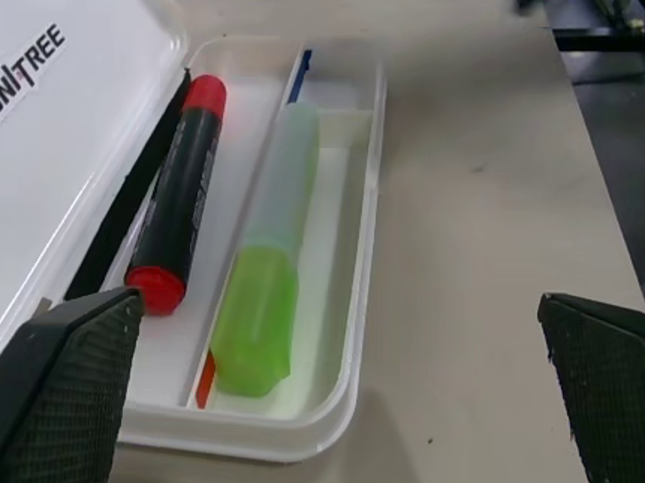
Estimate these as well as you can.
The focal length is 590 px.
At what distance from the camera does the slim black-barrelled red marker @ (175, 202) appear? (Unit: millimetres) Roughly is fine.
194 mm.
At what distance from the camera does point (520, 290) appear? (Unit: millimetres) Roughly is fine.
181 mm.
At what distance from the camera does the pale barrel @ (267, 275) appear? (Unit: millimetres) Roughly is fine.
168 mm.
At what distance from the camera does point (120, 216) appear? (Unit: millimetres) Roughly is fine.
199 mm.
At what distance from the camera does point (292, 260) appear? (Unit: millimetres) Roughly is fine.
179 mm.
